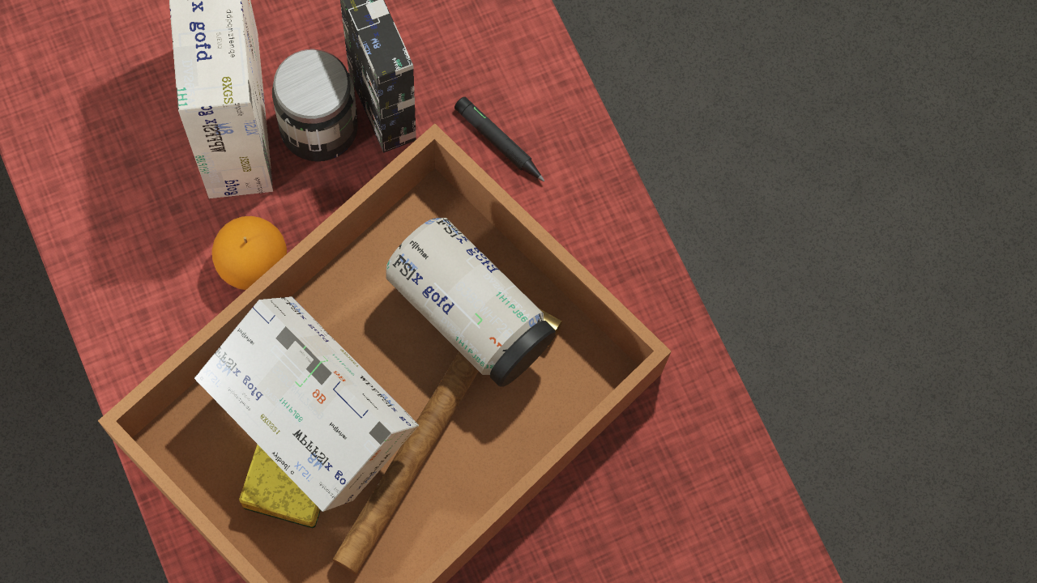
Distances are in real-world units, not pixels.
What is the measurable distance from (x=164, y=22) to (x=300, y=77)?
0.668 ft

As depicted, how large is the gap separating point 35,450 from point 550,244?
35.67 inches

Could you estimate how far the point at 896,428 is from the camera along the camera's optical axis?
2281 millimetres

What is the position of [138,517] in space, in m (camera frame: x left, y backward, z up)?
(0.463, -2.210, -0.275)

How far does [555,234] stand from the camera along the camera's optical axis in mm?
1700

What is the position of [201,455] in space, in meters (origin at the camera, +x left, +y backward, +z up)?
(0.284, -1.619, -0.147)

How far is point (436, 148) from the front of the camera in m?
1.662

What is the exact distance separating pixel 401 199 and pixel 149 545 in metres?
0.720

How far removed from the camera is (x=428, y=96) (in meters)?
1.738

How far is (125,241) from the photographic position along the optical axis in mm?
1681

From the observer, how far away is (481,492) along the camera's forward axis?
1.619 metres

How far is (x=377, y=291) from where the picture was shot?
1.673 meters

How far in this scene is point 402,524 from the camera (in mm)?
1607

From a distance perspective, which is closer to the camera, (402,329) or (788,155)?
(402,329)

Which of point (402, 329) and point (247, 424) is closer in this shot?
point (247, 424)

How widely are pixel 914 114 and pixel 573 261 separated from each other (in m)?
0.957

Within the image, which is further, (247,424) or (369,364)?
(369,364)
